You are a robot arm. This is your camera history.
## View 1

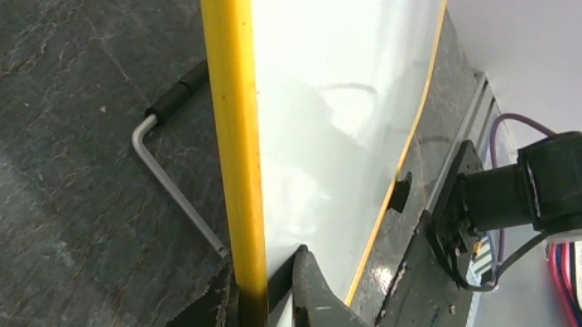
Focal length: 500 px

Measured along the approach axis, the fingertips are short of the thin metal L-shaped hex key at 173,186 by 8.1 centimetres.
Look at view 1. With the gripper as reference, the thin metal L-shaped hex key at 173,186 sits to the left.
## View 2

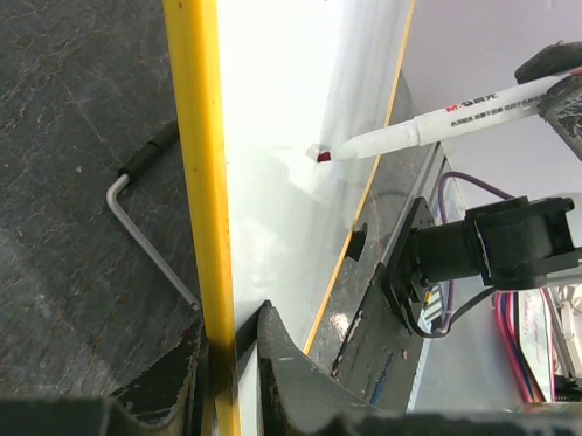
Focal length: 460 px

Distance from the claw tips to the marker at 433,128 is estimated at 9.1 centimetres.
